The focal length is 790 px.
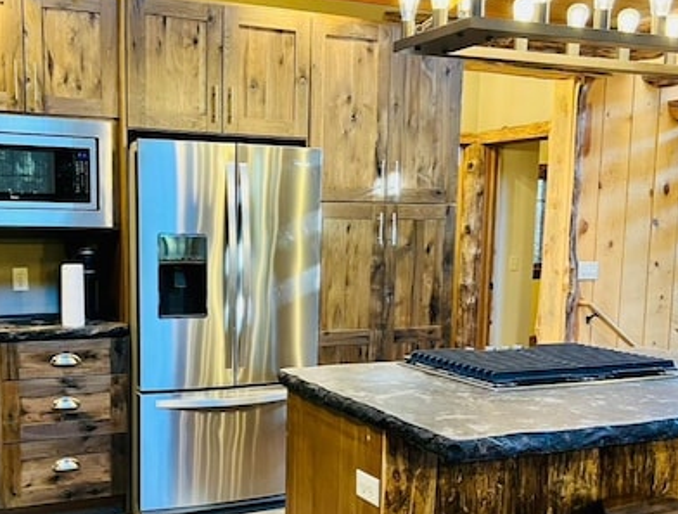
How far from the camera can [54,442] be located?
3414 millimetres

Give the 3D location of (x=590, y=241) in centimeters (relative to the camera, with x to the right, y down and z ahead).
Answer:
(159, -9, 523)

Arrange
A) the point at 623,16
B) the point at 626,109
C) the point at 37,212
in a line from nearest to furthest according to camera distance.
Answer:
the point at 623,16, the point at 37,212, the point at 626,109

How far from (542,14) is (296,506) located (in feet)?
5.40

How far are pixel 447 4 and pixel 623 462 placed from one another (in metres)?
1.41

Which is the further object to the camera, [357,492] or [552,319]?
[552,319]

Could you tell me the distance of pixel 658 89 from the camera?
4.95 m

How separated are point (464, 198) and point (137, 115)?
3409 millimetres

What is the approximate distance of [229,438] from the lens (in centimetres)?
366

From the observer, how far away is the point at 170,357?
3542mm

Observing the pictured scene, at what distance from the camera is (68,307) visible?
355 centimetres

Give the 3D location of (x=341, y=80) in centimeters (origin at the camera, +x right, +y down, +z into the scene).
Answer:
(1, -89, 409)

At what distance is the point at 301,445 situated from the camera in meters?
2.45

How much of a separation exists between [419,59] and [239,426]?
6.98 ft

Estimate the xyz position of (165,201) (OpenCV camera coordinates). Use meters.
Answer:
(-0.78, -0.25, 3.50)

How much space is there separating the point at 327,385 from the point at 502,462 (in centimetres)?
53

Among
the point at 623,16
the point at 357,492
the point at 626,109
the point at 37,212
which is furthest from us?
the point at 626,109

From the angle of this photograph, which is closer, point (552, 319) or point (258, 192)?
point (258, 192)

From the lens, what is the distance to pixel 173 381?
3555 mm

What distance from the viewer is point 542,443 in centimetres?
182

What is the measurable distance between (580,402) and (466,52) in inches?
45.4

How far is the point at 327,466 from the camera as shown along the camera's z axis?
229 centimetres

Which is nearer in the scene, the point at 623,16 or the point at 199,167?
the point at 623,16
